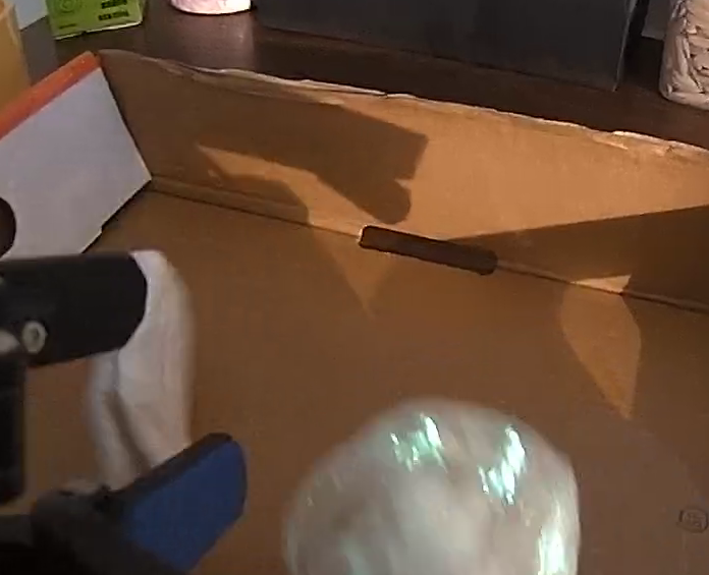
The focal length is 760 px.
(1) How far off is pixel [425, 304] from whoever took this picture?
Solution: 28.7 cm.
(2) Is it more than 60 cm from the camera to pixel [514, 204]? Answer yes or no.
Solution: No.
(3) what depth is pixel [342, 241] at
Solution: 31.9 cm.
(4) Compute the depth of pixel [46, 298] in camera coordinates.
Solution: 11.5 cm.
(5) Quick check: how far is pixel [514, 204] from pixel [46, 298]?
Solution: 20.2 cm.
(6) Measure the straight-line distance from pixel [583, 154] to pixel [657, 435].
Solution: 10.2 cm.
(7) Need depth of pixel [664, 439] from the camera.
Solution: 23.2 cm.
